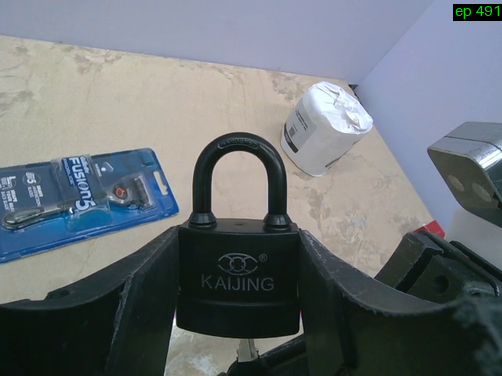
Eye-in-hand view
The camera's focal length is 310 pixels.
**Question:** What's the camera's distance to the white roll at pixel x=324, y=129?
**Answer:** 45.0 cm

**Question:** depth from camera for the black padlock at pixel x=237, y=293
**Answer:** 12.5 cm

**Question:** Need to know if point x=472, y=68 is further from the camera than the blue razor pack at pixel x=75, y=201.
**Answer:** Yes

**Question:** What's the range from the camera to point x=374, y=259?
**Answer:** 49.1 cm

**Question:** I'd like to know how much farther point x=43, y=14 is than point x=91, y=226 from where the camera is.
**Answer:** 8.0 cm

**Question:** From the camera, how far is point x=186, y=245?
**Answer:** 12.8 cm

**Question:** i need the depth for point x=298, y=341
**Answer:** 15.6 cm

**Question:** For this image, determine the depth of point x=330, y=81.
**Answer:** 73.4 cm

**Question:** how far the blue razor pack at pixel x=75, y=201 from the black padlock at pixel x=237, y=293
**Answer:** 25.6 cm

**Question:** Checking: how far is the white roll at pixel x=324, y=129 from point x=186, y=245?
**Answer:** 36.4 cm

